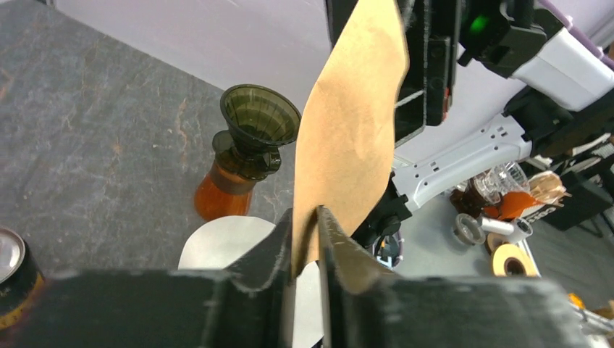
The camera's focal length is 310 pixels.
left or right of the gripper, the brown paper filter seen at [346, 133]?
Answer: right
Would you say the black can is less than 50 cm from the gripper's fingertips? Yes or no?
Answer: yes
Along the approach direction, how far must the gripper still advance to reach the brown paper filter seen at [346, 133]? No need to be exact.
Answer: ~2 cm
